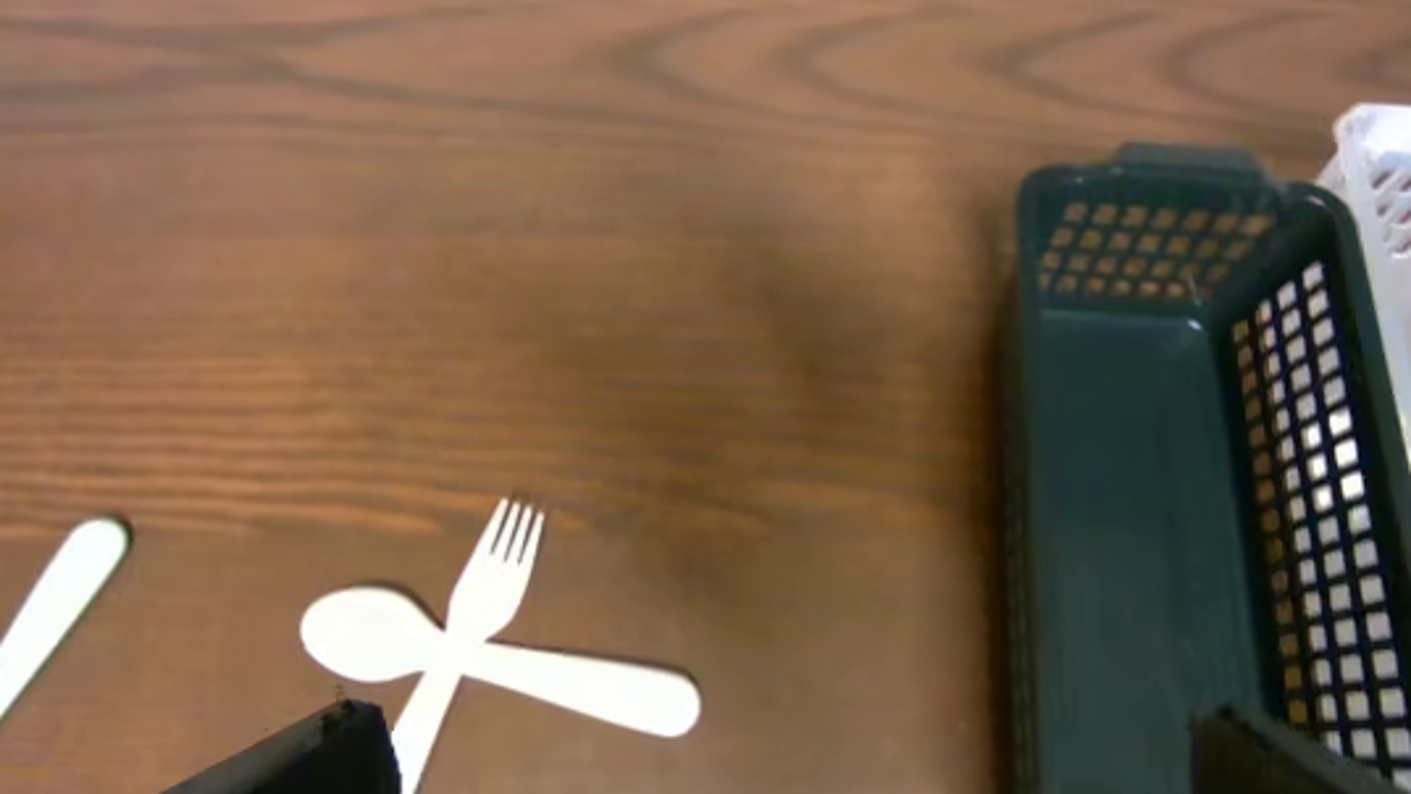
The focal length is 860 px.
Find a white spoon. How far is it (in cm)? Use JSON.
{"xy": [371, 640], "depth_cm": 33.3}
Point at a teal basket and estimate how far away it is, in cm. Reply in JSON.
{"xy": [1220, 579], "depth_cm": 35.4}
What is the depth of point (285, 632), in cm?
33.5
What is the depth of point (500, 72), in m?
0.440
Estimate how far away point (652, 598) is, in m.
0.345
